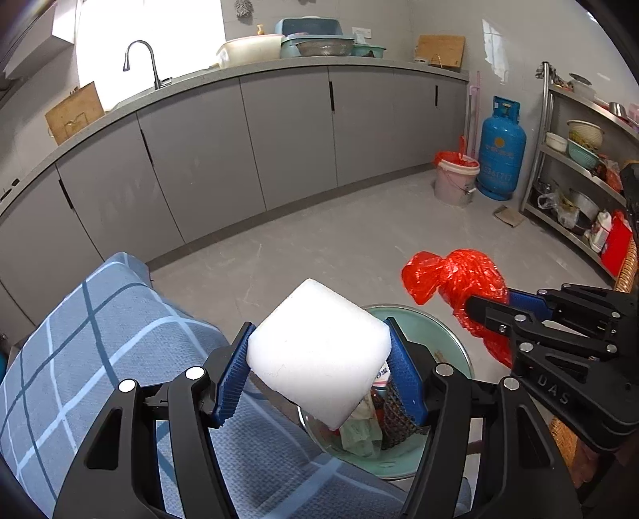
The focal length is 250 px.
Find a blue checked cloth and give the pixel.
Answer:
(100, 351)

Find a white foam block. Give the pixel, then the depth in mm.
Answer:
(317, 353), 99 mm

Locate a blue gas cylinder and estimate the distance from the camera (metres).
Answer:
(501, 147), 1.028 metres

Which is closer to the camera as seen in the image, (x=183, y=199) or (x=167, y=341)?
(x=167, y=341)

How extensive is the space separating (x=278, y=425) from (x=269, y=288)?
2.497ft

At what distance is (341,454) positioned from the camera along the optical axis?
0.232 metres

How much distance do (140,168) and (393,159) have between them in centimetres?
133.4

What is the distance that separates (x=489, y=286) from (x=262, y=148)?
3.392ft

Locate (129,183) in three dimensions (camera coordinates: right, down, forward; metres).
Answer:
(-0.754, -0.319, 0.744)

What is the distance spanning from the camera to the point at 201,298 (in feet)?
2.946

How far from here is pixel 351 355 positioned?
9.8 cm

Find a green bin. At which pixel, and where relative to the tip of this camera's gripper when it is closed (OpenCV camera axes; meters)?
(447, 331), offset (0.166, 0.052, 0.142)

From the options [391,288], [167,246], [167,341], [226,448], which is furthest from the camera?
[167,246]

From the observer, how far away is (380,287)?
2.847 feet

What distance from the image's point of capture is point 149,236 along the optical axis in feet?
3.024

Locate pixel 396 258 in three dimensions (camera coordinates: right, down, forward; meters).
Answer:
(0.322, -0.014, 0.965)

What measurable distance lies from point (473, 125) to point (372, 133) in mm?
947

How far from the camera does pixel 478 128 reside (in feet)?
4.406

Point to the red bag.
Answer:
(455, 280)

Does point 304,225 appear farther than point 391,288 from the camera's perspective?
Yes

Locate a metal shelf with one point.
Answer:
(579,176)

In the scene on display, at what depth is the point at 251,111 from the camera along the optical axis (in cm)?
84.0

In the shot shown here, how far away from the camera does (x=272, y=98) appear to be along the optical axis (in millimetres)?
845
